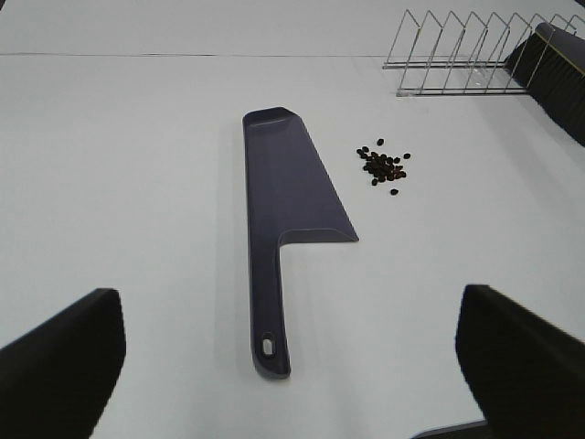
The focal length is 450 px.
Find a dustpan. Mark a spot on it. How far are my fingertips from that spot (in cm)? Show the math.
Where the fingertips would meet: pixel (290, 318), depth ≈ 12.1 cm
Dustpan: pixel (284, 202), depth ≈ 48.8 cm
Ahead = object depth - fingertip depth = 48.8 - 12.1 = 36.7 cm
Right of the fingertips ≈ -0.7 cm
Down from the fingertips ≈ -2.8 cm
Distance = sqrt(ahead^2 + right^2 + down^2) = sqrt(36.7^2 + (-0.7)^2 + (-2.8)^2) = 36.8 cm
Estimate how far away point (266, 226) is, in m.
0.463
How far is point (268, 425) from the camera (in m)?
0.337
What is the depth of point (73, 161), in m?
0.495
